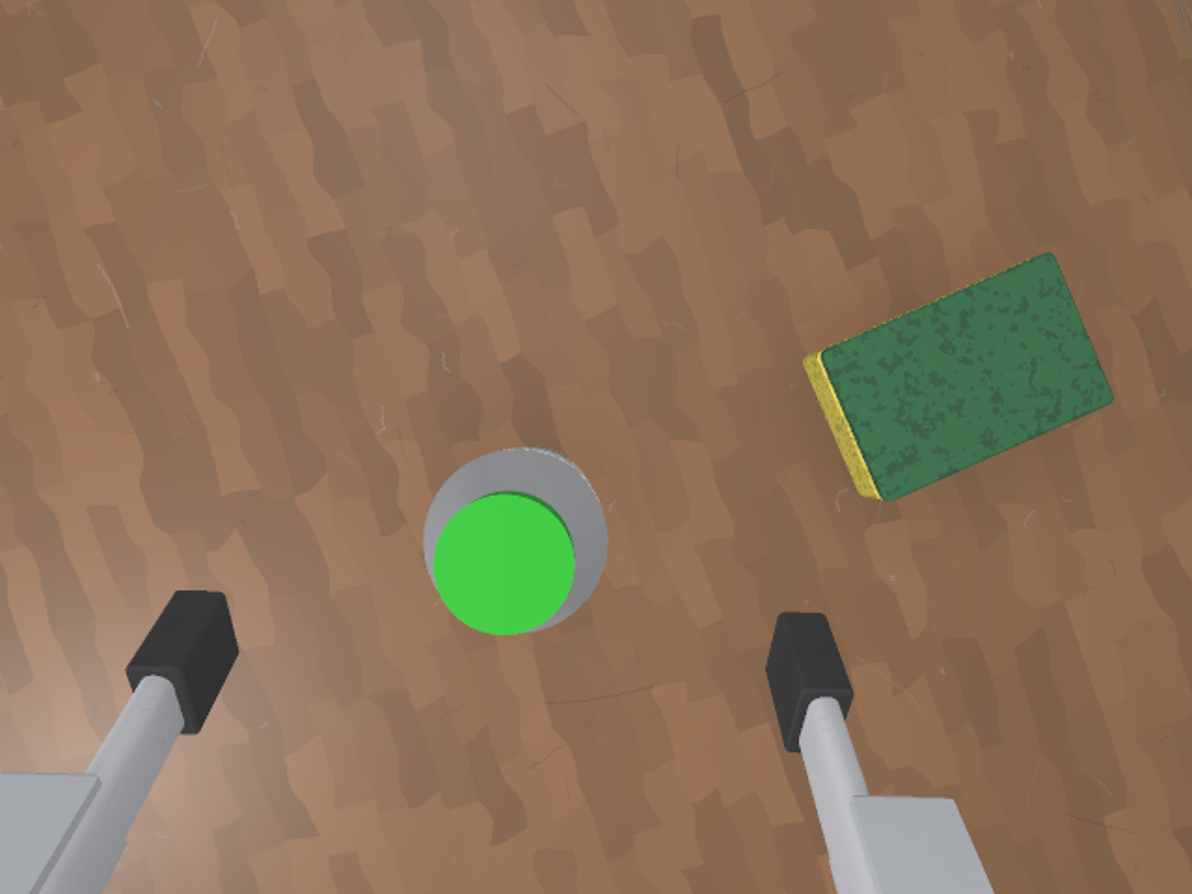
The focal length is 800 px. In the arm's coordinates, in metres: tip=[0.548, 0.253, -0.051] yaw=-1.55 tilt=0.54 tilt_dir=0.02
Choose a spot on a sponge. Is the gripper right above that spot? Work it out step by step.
Sponge: at (958, 379)
Where the gripper would land: (511, 613)
Gap right in the picture ≈ 0.143 m
Gap up in the picture ≈ 0.064 m
Picture right, in the arm's axes = (cos(yaw), sin(yaw)) = (cos(-1.55), sin(-1.55)) = (0.021, -1.000)
Picture up, in the arm's axes = (-sin(yaw), cos(yaw)) = (1.000, 0.021)
Move = gap right × picture right + gap up × picture up = 0.143 × (0.021, -1.000) + 0.064 × (1.000, 0.021) = (0.067, -0.142) m
New position = tip + move = (0.548, 0.253) + (0.067, -0.142) = (0.615, 0.111) m
Length of the move = √(0.067² + (-0.142)²) = 0.157 m
Lined up (within 0.02 m)? 0.157 ≥ 0.02, so no
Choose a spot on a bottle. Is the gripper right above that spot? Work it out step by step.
Bottle: at (514, 541)
Where the gripper would land: (511, 613)
Gap right in the picture ≈ -0.001 m
Gap up in the picture ≈ 0.015 m
Picture right, in the arm's axes = (cos(yaw), sin(yaw)) = (cos(-1.55), sin(-1.55)) = (0.021, -1.000)
Picture up, in the arm's axes = (-sin(yaw), cos(yaw)) = (1.000, 0.021)
Move = gap right × picture right + gap up × picture up = -0.001 × (0.021, -1.000) + 0.015 × (1.000, 0.021) = (0.015, 0.001) m
New position = tip + move = (0.548, 0.253) + (0.015, 0.001) = (0.563, 0.254) m
Length of the move = √(0.015² + 0.001²) = 0.015 m
Lined up (within 0.02 m)? 0.015 < 0.02, so yes
